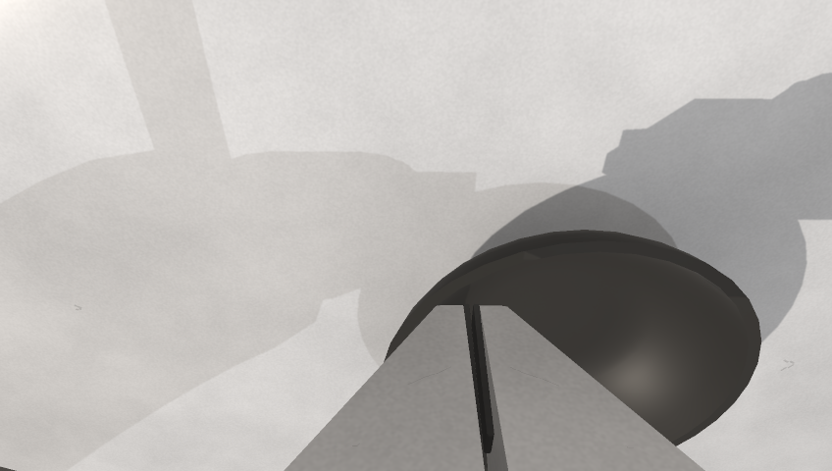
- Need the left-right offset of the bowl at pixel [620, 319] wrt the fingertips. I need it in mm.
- 51 millimetres right.
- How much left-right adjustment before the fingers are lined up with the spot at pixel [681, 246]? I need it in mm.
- 63 millimetres right.
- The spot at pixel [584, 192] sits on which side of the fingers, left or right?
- Right.
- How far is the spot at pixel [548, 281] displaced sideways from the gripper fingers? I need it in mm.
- 27 millimetres right.
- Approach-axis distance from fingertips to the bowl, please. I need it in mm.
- 42 millimetres.
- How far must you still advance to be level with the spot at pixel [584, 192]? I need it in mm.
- 47 millimetres.
